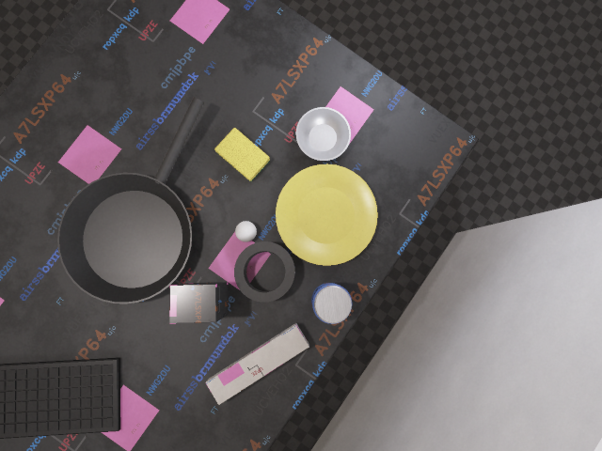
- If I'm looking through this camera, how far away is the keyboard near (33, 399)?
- 89.7 cm
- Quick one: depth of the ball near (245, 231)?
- 90.0 cm
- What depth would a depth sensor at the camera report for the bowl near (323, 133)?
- 95.4 cm
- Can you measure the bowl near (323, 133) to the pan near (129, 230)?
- 41.7 cm
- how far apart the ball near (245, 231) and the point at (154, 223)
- 18.2 cm
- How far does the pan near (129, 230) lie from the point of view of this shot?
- 93.6 cm
